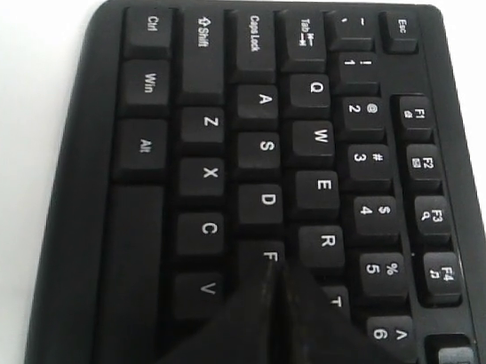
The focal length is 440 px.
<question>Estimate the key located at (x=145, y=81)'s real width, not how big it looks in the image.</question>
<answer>It measures about 1.6 centimeters.</answer>
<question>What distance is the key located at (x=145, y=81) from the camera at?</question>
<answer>The depth is 15.2 centimeters.</answer>
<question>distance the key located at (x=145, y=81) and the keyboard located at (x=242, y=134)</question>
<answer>It's about 3.9 centimeters.</answer>
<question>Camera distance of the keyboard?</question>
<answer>Somewhere near 14.8 centimeters.</answer>
